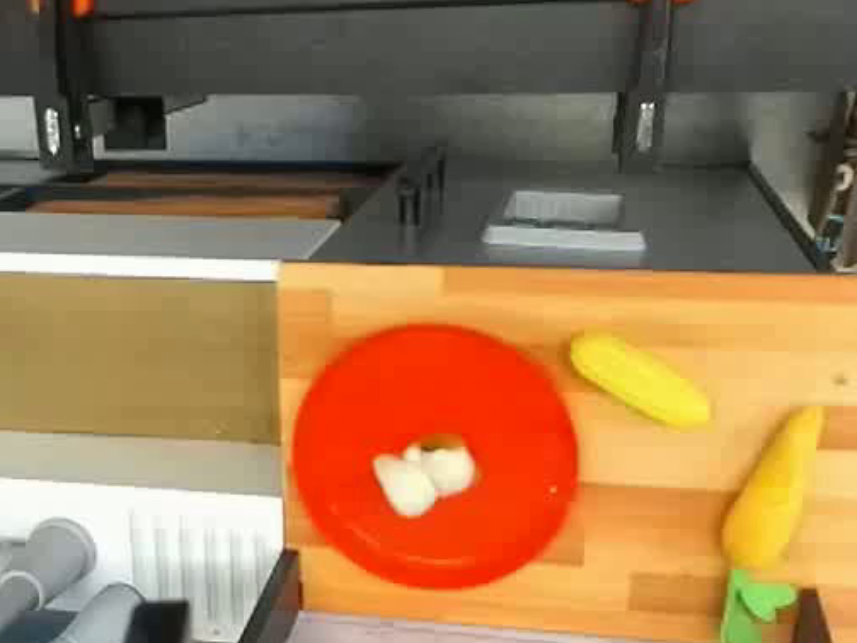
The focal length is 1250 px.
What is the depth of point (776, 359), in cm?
73.4
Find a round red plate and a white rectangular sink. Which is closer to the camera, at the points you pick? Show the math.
Round red plate: pixel (496, 398), depth ~ 76.0 cm
White rectangular sink: pixel (89, 241), depth ~ 86.7 cm
Comparison: 76.0 < 86.7
Closer: round red plate
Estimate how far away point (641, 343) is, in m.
0.746
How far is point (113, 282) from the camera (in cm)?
90.3
